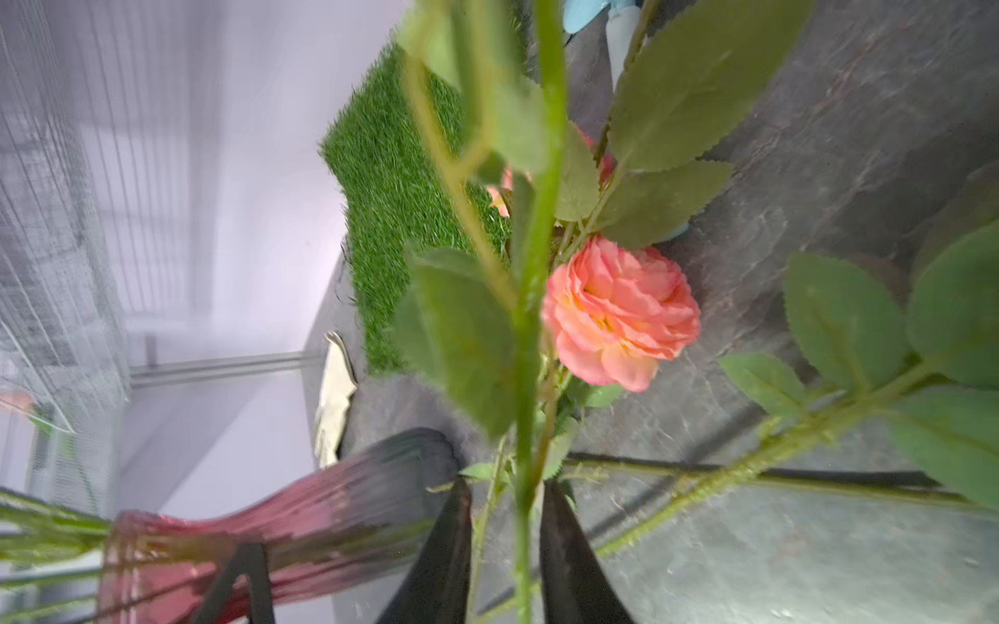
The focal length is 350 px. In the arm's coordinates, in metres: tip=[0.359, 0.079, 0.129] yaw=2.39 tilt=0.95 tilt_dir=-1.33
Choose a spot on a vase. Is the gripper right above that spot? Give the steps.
Vase: pixel (341, 527)
Spot straight below the gripper: (684, 416)
Gap right in the picture ≈ -0.195 m
Gap up in the picture ≈ -0.102 m
Picture right, in the arm's axes = (cos(yaw), sin(yaw)) = (cos(2.39), sin(2.39)) = (-0.731, 0.683)
Picture up, in the arm's axes = (-sin(yaw), cos(yaw)) = (-0.683, -0.731)
Move = gap right × picture right + gap up × picture up = -0.195 × (-0.731, 0.683) + (-0.102) × (-0.683, -0.731) = (0.212, -0.059) m
Target = tip + move = (0.359, 0.079) + (0.212, -0.059) = (0.571, 0.020) m
Length of the move = √(0.212² + (-0.059)²) = 0.220 m
Lined up (within 0.02 m)? 0.220 ≥ 0.02, so no
